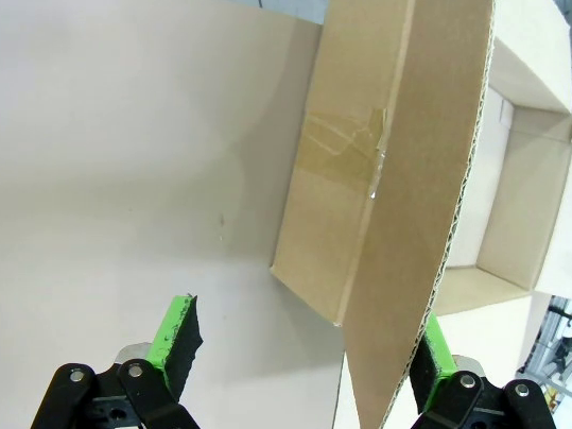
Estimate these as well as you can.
Prompt: Camera distance of the spot at pixel (204,285)? Report lengths in cm. Round it. Just the number.
Response: 31

Prompt: What depth would a depth sensor at the camera report for the spot at pixel (21,112)? Report lengths in cm. Round it. Just the number.
Response: 21

Prompt: For this image, is the camera closer to the spot at pixel (74,205) or not, when compared with the spot at pixel (177,410)? Answer yes or no.
Response: no

Prompt: What distance separates the spot at pixel (386,89) from the camera? Report lengths in cm. Round it. Just the number.
Response: 22

